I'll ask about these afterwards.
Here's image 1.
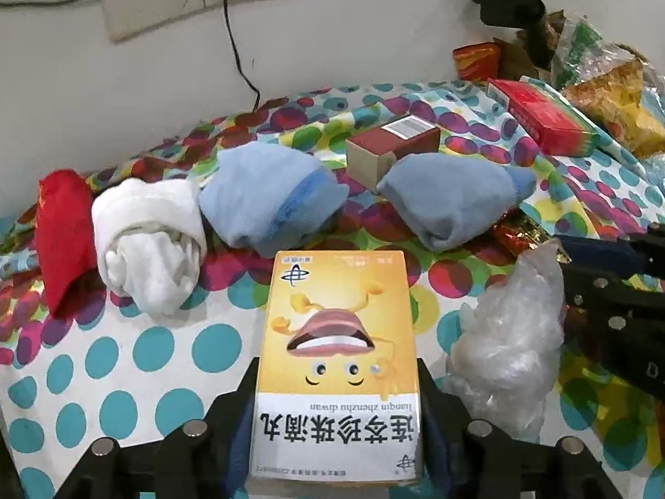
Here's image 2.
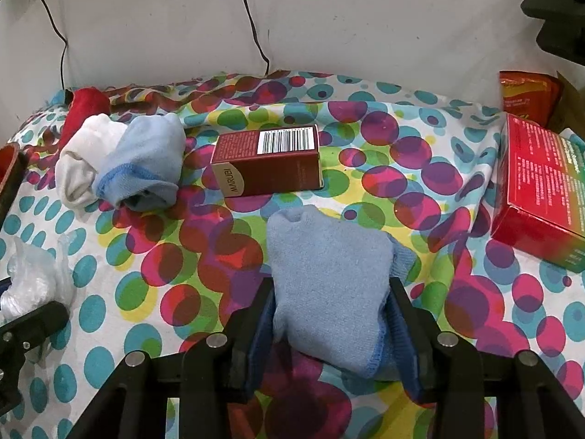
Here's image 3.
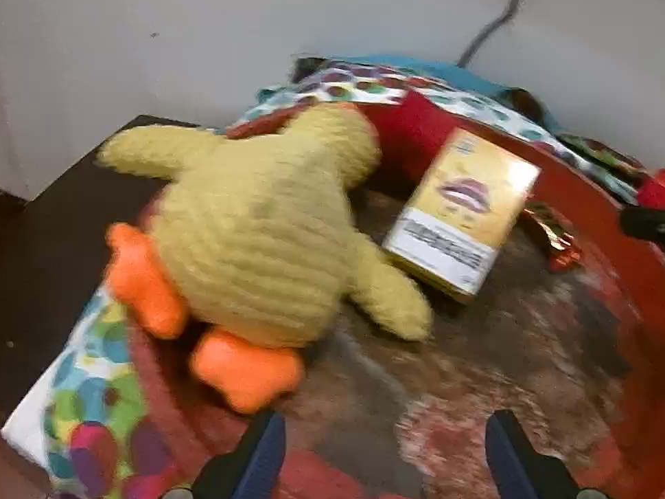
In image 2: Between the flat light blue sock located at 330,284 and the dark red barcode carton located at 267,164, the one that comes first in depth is the flat light blue sock.
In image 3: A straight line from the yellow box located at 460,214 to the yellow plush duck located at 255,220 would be 4.5 in long.
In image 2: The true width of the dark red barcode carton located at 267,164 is 1.5 in.
